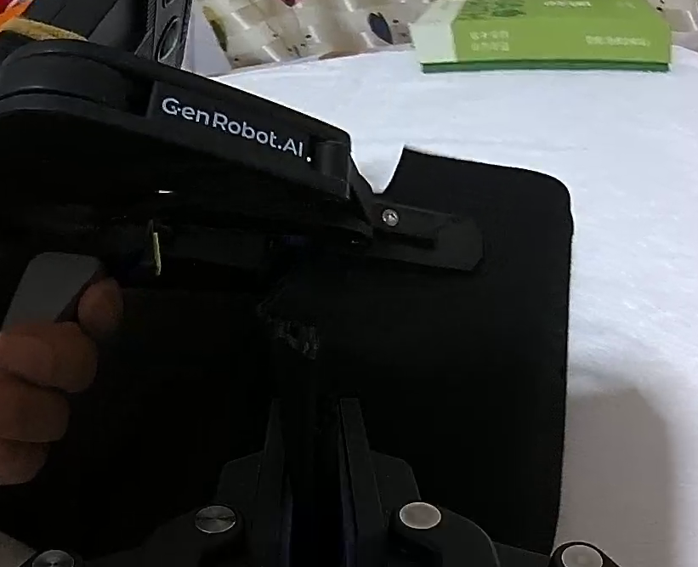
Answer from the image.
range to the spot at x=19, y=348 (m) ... 0.100
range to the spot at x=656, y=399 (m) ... 0.158
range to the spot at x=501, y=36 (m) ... 0.403
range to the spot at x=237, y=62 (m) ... 0.660
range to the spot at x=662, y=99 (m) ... 0.328
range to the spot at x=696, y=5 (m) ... 0.488
